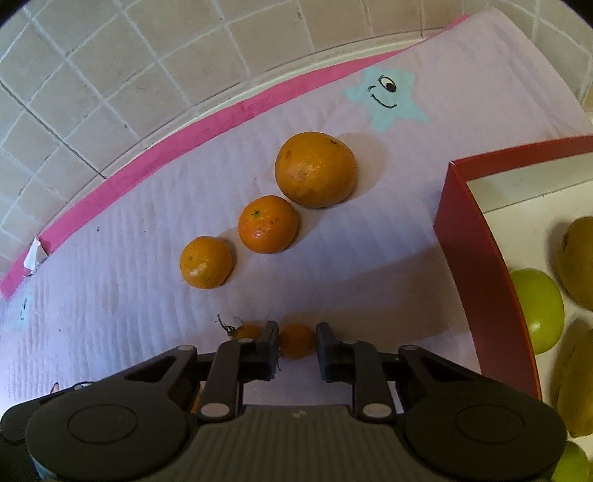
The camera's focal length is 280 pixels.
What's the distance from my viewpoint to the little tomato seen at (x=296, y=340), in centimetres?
The camera is 16 centimetres from the little tomato seen at (x=296, y=340).
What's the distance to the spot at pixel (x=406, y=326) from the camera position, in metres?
Roughly 0.16 metres.
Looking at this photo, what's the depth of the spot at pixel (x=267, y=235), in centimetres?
Approximately 18 centimetres.
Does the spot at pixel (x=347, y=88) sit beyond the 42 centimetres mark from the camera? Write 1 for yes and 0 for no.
0
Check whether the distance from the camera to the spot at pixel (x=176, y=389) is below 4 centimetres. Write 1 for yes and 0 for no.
0
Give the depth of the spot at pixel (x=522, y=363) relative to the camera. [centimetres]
It's about 8 centimetres away.
